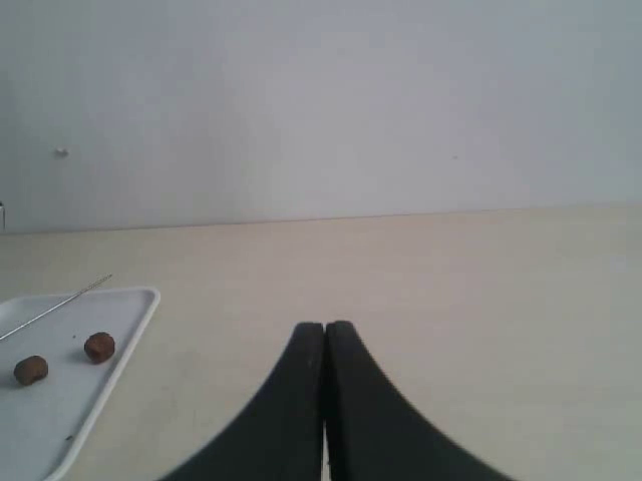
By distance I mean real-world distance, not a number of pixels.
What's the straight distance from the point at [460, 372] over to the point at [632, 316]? Close to 18 cm.
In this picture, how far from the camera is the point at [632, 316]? Approximately 46 cm.
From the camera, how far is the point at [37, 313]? Close to 53 cm.
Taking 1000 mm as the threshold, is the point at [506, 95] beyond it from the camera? no
